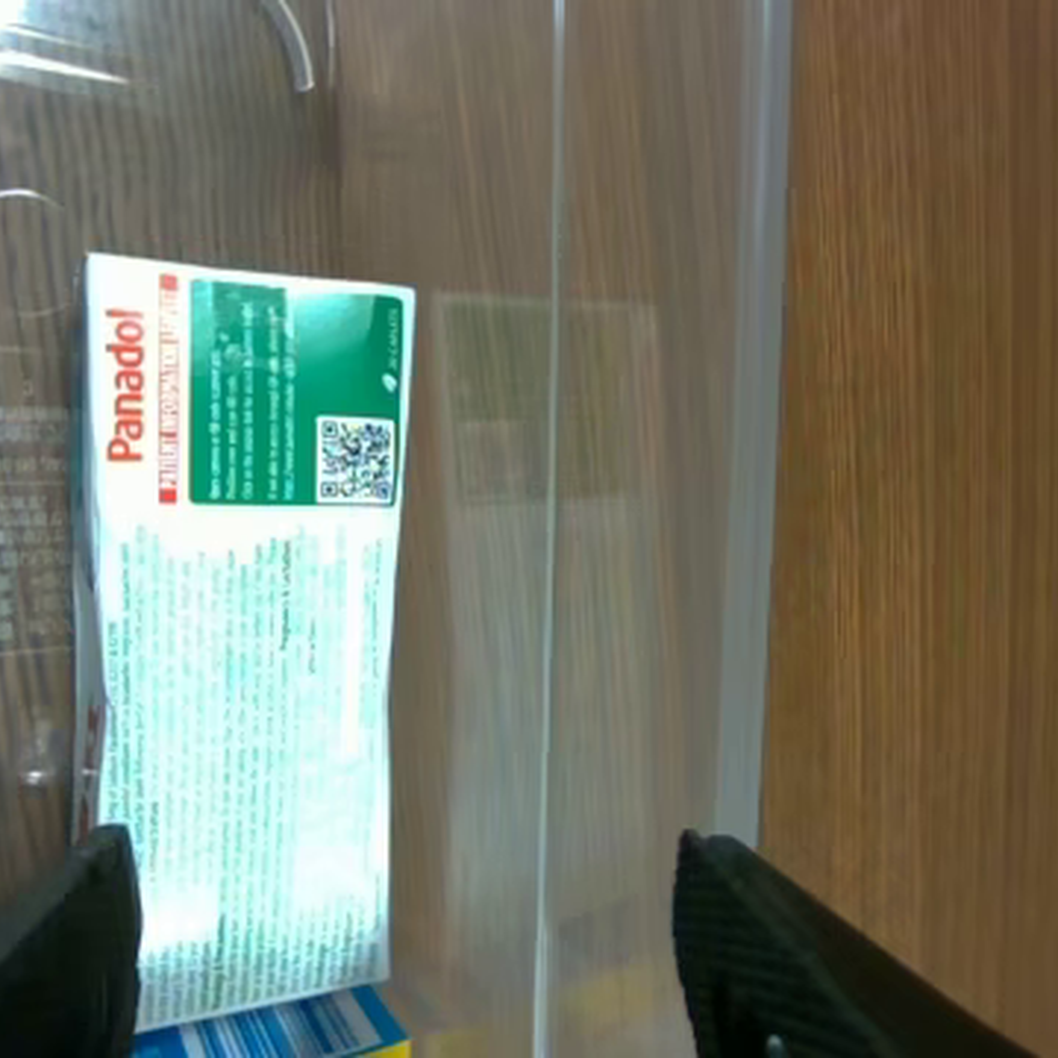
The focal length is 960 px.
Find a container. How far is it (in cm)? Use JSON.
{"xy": [680, 442], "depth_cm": 22.9}
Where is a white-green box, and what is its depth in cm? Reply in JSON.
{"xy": [248, 677], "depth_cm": 14.7}
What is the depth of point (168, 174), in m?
0.166
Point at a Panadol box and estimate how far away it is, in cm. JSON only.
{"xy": [248, 589], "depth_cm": 14.6}
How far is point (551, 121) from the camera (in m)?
0.203
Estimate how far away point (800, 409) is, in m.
0.249
